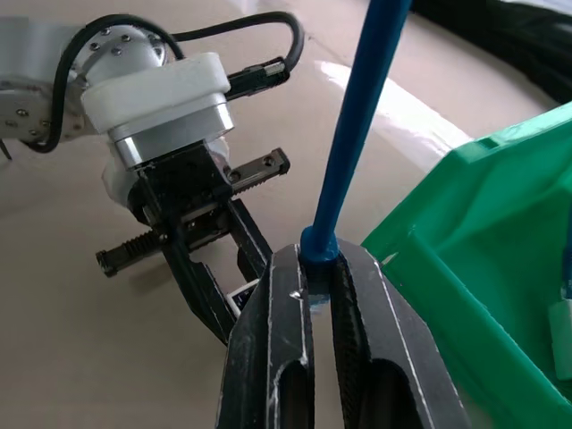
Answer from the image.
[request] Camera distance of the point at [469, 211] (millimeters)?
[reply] 188mm
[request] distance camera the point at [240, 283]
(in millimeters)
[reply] 202mm
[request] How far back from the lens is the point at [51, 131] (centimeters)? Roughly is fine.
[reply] 20cm
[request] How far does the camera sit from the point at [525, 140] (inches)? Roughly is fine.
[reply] 6in
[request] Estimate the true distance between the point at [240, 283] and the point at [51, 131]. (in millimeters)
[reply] 139mm
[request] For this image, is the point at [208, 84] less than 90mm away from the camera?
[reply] no
